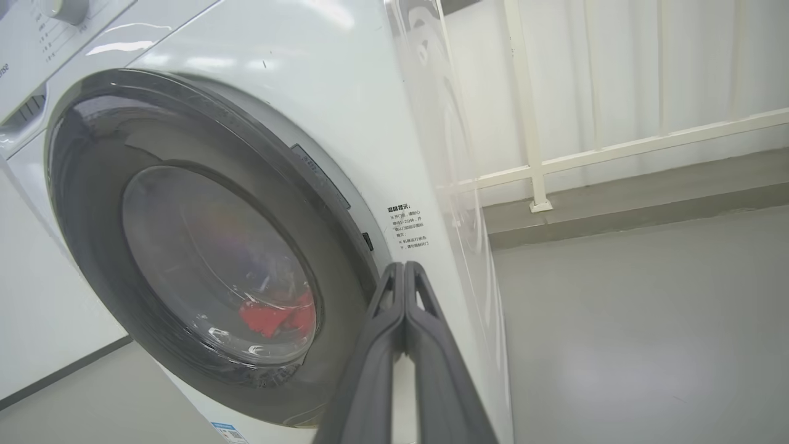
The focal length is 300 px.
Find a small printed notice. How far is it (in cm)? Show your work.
Position in the image: (407, 221)
Edges: (402, 204), (413, 248)
Span in pixels = sqrt((413 - 402)^2 + (248 - 204)^2) = 45 px
Actual span ≈ 4.6 cm
Depth = focal length * actual span / span in pixels = 300 * 4.6 / 45 = 30.7 cm
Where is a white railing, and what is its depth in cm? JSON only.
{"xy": [716, 130], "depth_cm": 92.7}
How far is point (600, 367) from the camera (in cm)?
61.8
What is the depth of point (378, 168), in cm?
27.3
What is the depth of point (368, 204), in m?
0.294
